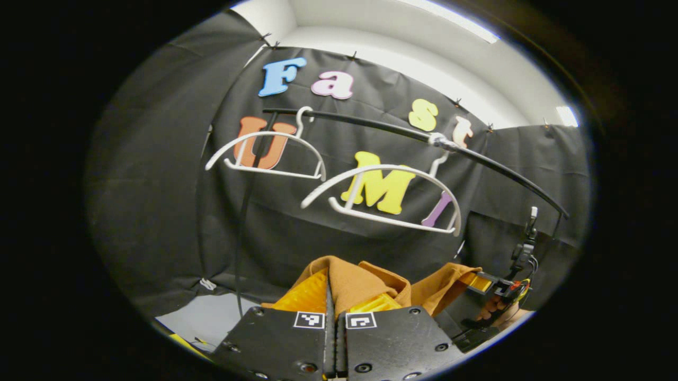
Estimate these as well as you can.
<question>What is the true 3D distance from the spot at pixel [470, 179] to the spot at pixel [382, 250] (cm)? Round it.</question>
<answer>Approx. 73 cm.</answer>
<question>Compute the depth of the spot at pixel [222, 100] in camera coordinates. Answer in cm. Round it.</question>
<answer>Approx. 61 cm.</answer>
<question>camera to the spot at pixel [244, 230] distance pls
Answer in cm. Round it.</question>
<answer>Approx. 81 cm.</answer>
